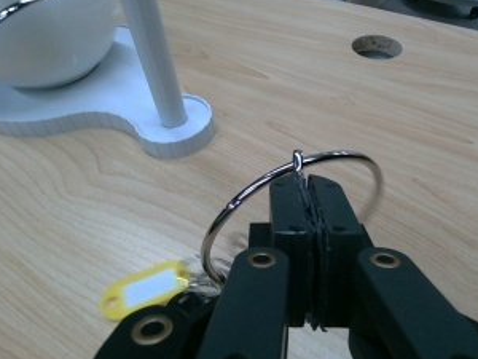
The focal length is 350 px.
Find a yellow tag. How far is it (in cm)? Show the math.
Position in the image: (147, 289)
Endpoints: (100, 308), (190, 273)
Span in pixels = √((190 - 100)² + (308 - 273)²) = 97 px
Physical span ≈ 4.9 cm
Depth = focal length · physical span / span in pixels = 350 · 4.9 / 97 = 17.7 cm
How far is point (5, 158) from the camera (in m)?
0.259
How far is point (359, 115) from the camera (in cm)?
27.6
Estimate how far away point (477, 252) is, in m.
0.193
